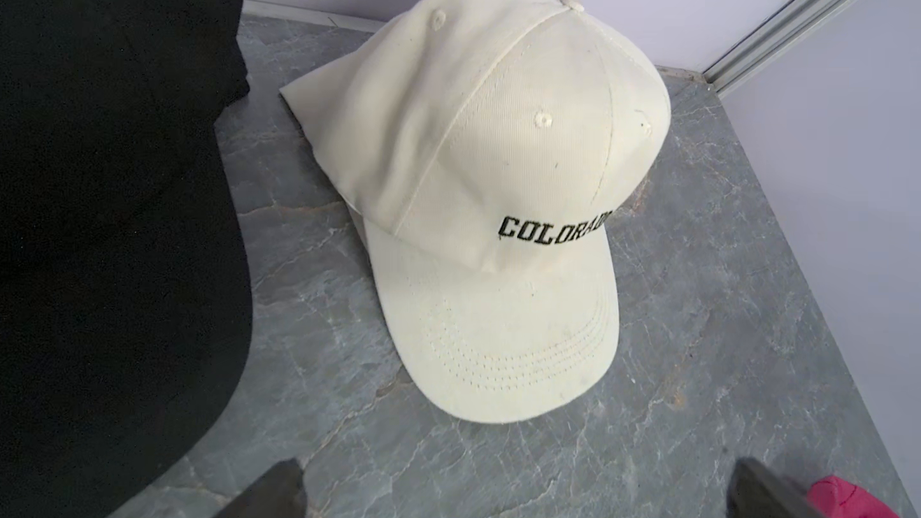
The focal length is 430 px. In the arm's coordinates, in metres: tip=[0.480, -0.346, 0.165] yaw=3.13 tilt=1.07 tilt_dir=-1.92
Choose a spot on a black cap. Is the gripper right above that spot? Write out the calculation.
Black cap: at (70, 282)
Going straight down, the gripper lands at: (348, 490)
Error right in the picture ≈ -0.114 m
Error up in the picture ≈ 0.058 m
Picture right, in the arm's axes = (cos(yaw), sin(yaw)) = (cos(3.13), sin(3.13)) = (-1.000, 0.012)
Picture up, in the arm's axes = (-sin(yaw), cos(yaw)) = (-0.012, -1.000)
Move = error right × picture right + error up × picture up = -0.114 × (-1.000, 0.012) + 0.058 × (-0.012, -1.000) = (0.113, -0.059) m
Target = tip + move = (0.480, -0.346) + (0.113, -0.059) = (0.593, -0.405) m
Distance to move = √(0.113² + (-0.059)²) = 0.127 m
Lined up (within 0.02 m)? 0.127 ≥ 0.02, so no
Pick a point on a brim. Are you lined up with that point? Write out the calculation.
Brim: at (503, 340)
Going straight down, the gripper lands at: (348, 490)
Error right in the picture ≈ 0.071 m
Error up in the picture ≈ 0.072 m
Picture right, in the arm's axes = (cos(yaw), sin(yaw)) = (cos(3.13), sin(3.13)) = (-1.000, 0.012)
Picture up, in the arm's axes = (-sin(yaw), cos(yaw)) = (-0.012, -1.000)
Move = error right × picture right + error up × picture up = 0.071 × (-1.000, 0.012) + 0.072 × (-0.012, -1.000) = (-0.072, -0.071) m
Target = tip + move = (0.480, -0.346) + (-0.072, -0.071) = (0.408, -0.417) m
Distance to move = √((-0.072)² + (-0.071)²) = 0.101 m
Lined up (within 0.02 m)? 0.101 ≥ 0.02, so no
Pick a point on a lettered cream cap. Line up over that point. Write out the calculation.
Lettered cream cap: at (486, 128)
Going straight down, the gripper lands at: (348, 490)
Error right in the picture ≈ 0.013 m
Error up in the picture ≈ 0.133 m
Picture right, in the arm's axes = (cos(yaw), sin(yaw)) = (cos(3.13), sin(3.13)) = (-1.000, 0.012)
Picture up, in the arm's axes = (-sin(yaw), cos(yaw)) = (-0.012, -1.000)
Move = error right × picture right + error up × picture up = 0.013 × (-1.000, 0.012) + 0.133 × (-0.012, -1.000) = (-0.015, -0.133) m
Target = tip + move = (0.480, -0.346) + (-0.015, -0.133) = (0.465, -0.479) m
Distance to move = √((-0.015)² + (-0.133)²) = 0.134 m
Lined up before the move (within 0.02 m)? 0.134 ≥ 0.02, so no
